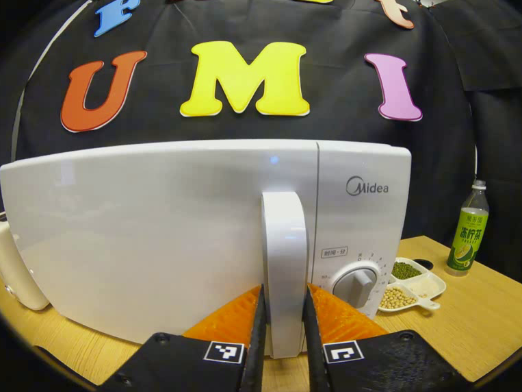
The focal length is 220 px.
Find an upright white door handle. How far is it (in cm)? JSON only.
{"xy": [284, 245], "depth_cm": 10.0}
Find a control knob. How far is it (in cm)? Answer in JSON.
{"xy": [356, 282], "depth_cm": 13.2}
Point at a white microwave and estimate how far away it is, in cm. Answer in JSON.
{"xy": [161, 231], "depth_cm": 11.1}
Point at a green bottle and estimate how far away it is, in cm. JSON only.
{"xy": [467, 231], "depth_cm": 28.4}
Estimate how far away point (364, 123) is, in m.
0.545
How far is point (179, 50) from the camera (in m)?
0.435
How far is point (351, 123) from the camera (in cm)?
54.1
